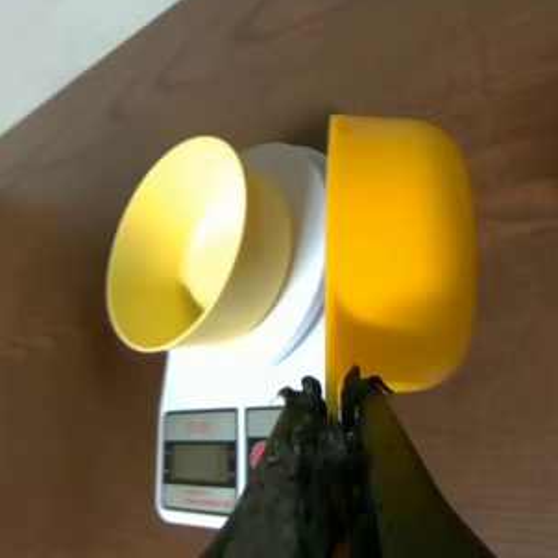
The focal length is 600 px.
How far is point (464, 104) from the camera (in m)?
0.330
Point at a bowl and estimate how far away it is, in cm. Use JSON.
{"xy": [202, 237], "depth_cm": 36.7}
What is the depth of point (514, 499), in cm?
24.3
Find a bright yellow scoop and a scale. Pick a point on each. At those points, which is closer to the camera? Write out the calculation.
Bright yellow scoop: at (400, 315), depth ≈ 10.8 cm
Scale: at (226, 379), depth ≈ 34.4 cm
Compare the depths: 10.8 < 34.4
Answer: bright yellow scoop
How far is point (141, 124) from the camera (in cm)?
58.4
